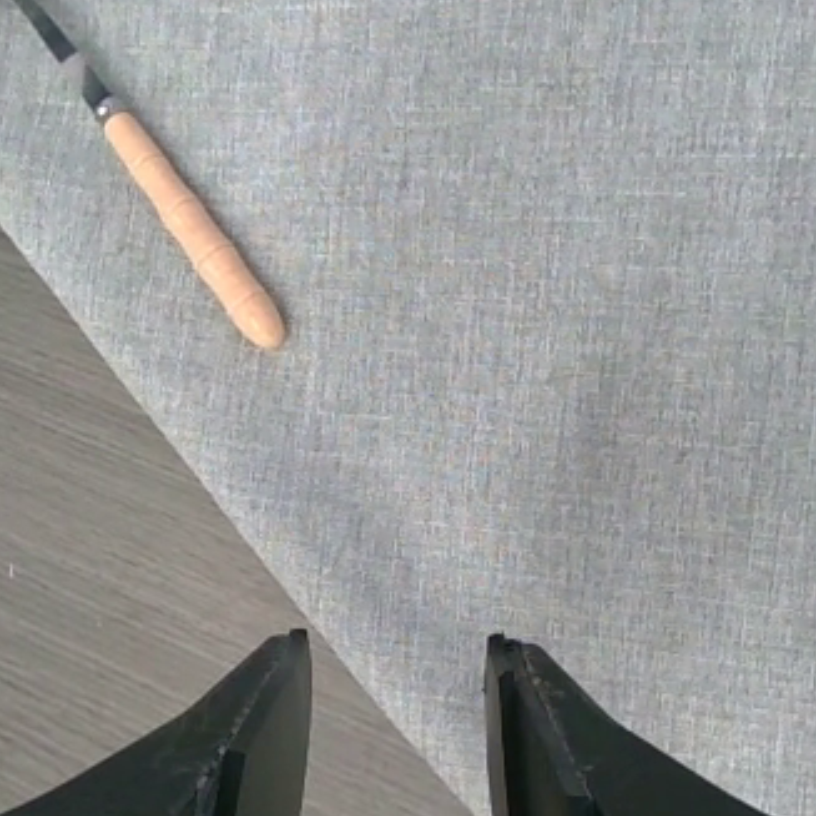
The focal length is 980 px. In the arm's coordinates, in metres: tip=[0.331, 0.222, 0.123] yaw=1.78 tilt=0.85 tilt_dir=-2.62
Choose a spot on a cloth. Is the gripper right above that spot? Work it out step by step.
Cloth: at (605, 225)
Spot straight below the gripper: (540, 592)
Gap right in the picture: about 0.015 m
Gap up in the picture: about 0.088 m
Picture right, in the arm's axes = (cos(yaw), sin(yaw)) = (cos(1.78), sin(1.78)) = (-0.208, 0.978)
Picture up, in the arm's axes = (-sin(yaw), cos(yaw)) = (-0.978, -0.208)
Move = gap right * picture right + gap up * picture up = 0.015 * (-0.208, 0.978) + 0.088 * (-0.978, -0.208) = (-0.089, -0.004) m
Target = tip + move = (0.331, 0.222) + (-0.089, -0.004) = (0.242, 0.218) m
Distance to move = sqrt((-0.089)^2 + (-0.004)^2) = 0.089 m
Lined up (within 0.02 m)? 0.089 >= 0.02, so no
